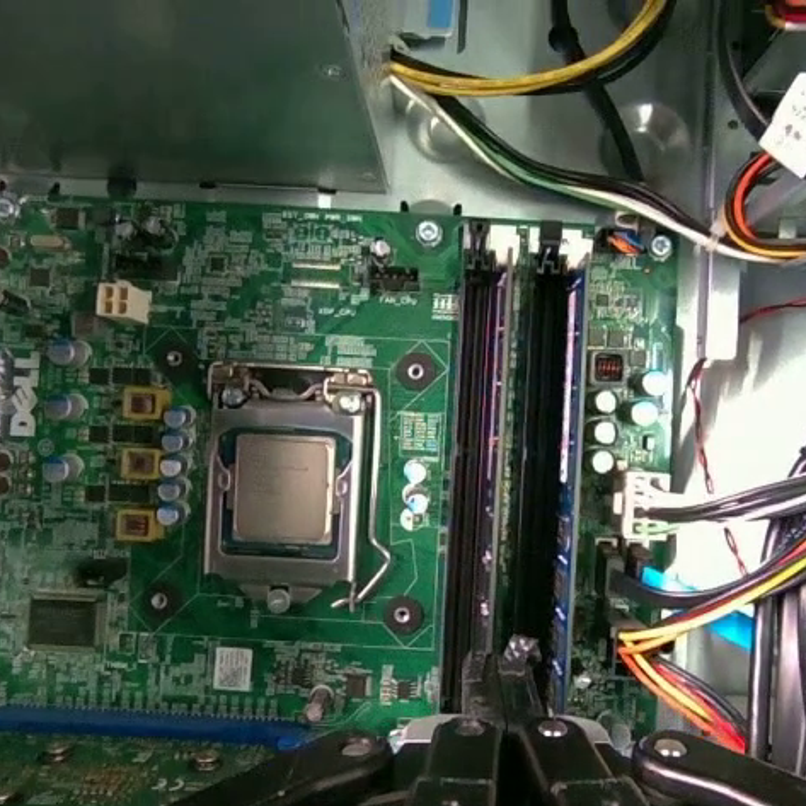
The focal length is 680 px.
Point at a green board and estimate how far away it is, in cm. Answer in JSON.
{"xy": [251, 285], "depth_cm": 21.0}
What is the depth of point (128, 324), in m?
0.209
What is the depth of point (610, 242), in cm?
20.3
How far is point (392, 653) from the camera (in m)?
0.208
